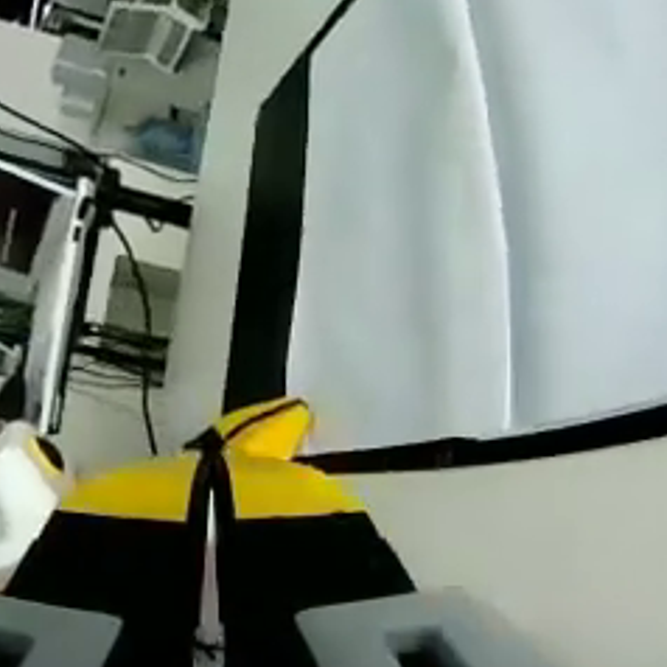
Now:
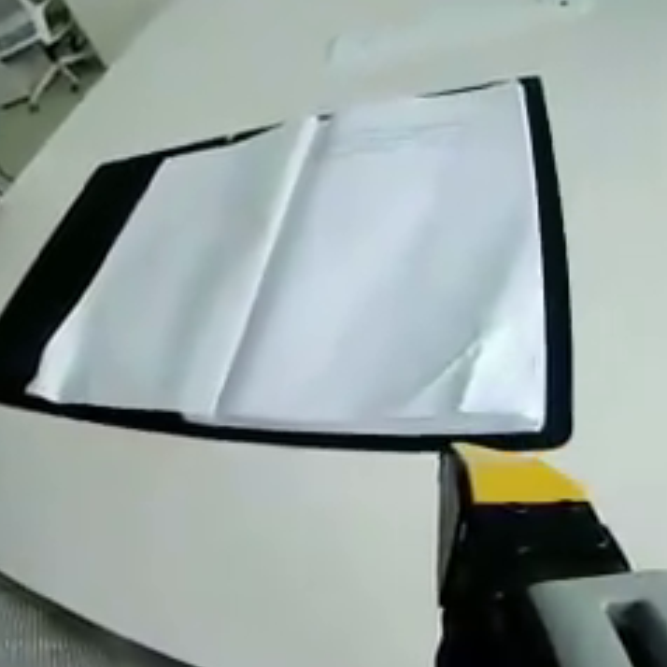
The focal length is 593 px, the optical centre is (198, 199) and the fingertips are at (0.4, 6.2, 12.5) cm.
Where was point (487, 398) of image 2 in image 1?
out of view
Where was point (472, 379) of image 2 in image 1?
out of view
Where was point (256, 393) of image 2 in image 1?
[570, 358]
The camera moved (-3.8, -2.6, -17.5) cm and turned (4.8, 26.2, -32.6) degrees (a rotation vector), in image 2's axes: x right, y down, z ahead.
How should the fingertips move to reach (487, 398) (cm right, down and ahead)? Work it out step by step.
Match in image 1: out of view, so can't triangulate
Estimated depth ≈ 25.6 cm
Right of the camera ≈ 14.3 cm
Down from the camera ≈ 9.8 cm
Offset = (right, down, depth) − fingertips = (14.3, 9.8, 25.6) − (0.4, 6.2, 12.5) = (13.9, 3.6, 13.1) cm
Would the fingertips close on that exact spot? no
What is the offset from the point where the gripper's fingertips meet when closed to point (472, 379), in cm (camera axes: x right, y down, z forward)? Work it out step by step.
Match in image 1: out of view, so can't triangulate
Estimated depth ≈ 26.8 cm
Right of the camera ≈ 13.9 cm
Down from the camera ≈ 9.1 cm
Offset = (right, down, depth) − fingertips = (13.9, 9.1, 26.8) − (0.4, 6.2, 12.5) = (13.5, 2.9, 14.3) cm
Would the fingertips close on that exact spot? no
